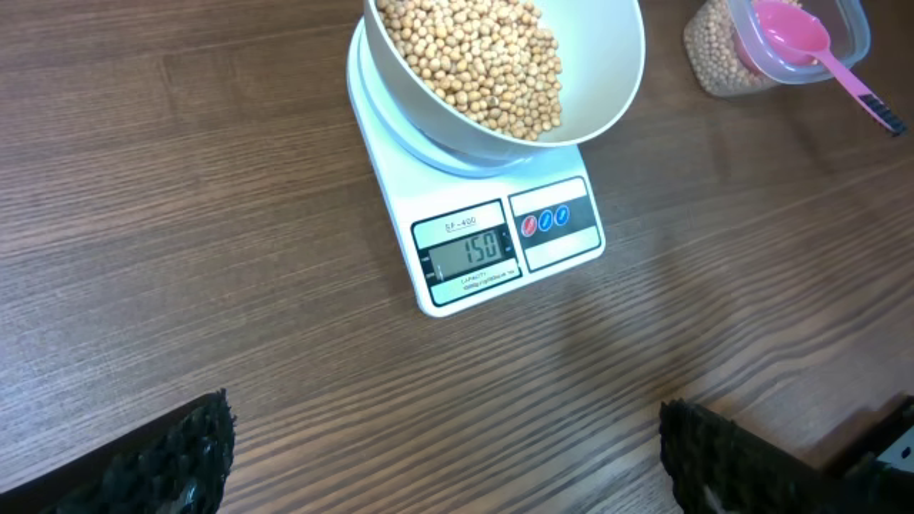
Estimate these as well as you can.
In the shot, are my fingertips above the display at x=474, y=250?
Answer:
No.
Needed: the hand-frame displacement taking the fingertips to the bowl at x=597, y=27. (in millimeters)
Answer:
89 mm right, 75 mm up, 262 mm forward.
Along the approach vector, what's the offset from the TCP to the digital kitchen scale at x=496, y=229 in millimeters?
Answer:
216 mm.
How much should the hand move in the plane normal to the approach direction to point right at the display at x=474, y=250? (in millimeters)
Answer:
10 mm right, 57 mm down.
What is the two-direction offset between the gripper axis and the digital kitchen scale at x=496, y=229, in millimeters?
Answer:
25 mm right, 47 mm down.
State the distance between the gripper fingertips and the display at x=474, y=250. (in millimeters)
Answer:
212 mm.
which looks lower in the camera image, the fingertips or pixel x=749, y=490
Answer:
Pixel x=749, y=490.
